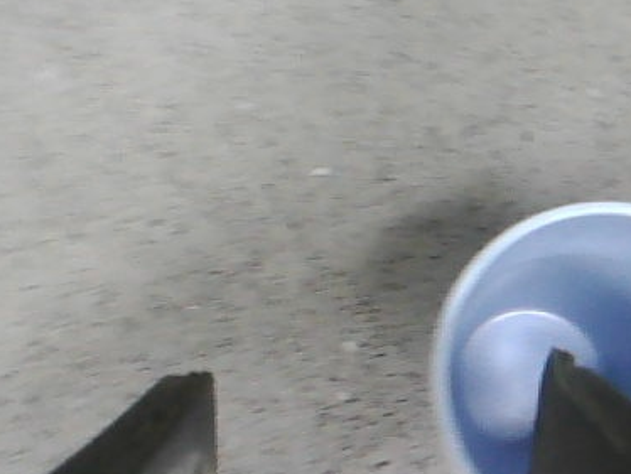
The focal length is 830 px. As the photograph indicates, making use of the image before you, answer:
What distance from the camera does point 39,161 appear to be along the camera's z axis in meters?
0.30

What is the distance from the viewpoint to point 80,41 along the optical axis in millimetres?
305

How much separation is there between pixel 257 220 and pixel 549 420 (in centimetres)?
18.8

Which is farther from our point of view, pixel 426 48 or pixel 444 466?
pixel 426 48

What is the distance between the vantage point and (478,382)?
0.27 metres

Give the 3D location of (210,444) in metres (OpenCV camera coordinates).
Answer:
(-0.014, 0.029, 0.116)

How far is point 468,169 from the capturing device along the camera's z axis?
0.944 ft

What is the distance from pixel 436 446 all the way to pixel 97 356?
0.386 feet

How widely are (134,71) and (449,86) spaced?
0.371 feet

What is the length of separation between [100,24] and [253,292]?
0.370ft

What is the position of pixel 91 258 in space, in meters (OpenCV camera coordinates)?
(-0.077, 0.008, 0.291)

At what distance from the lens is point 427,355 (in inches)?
10.93

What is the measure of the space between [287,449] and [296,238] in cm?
7.1

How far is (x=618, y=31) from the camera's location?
0.29m

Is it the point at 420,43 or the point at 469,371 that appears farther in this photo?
the point at 420,43

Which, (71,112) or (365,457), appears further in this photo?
(71,112)

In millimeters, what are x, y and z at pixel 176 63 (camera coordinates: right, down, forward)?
(-50, -62, 301)

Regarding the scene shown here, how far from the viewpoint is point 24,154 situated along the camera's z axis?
29.9cm

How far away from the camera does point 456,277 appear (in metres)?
0.28

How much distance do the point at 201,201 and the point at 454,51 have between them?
105 mm

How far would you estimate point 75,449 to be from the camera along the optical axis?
0.28 meters
